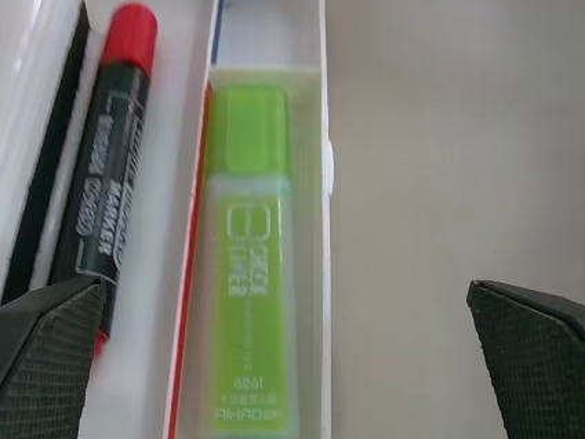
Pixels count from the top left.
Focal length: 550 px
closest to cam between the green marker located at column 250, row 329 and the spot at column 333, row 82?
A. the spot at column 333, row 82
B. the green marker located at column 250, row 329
B
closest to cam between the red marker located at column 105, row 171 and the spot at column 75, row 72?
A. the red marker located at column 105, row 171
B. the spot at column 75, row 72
A
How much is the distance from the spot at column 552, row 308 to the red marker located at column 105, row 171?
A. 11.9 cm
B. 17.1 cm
A
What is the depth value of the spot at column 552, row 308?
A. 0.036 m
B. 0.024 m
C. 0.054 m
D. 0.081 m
D
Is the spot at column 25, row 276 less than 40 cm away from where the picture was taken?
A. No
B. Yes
B
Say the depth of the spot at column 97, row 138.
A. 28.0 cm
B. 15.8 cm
B
